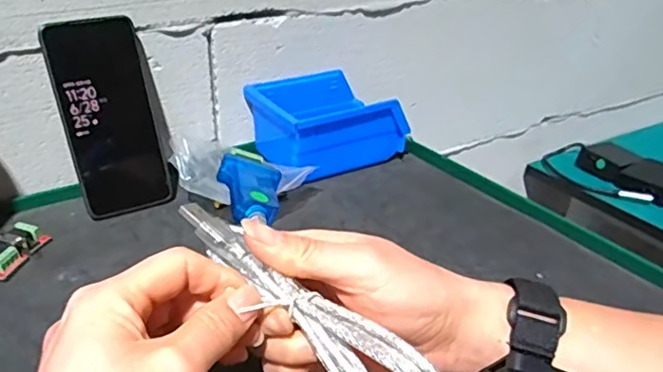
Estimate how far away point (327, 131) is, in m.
0.558
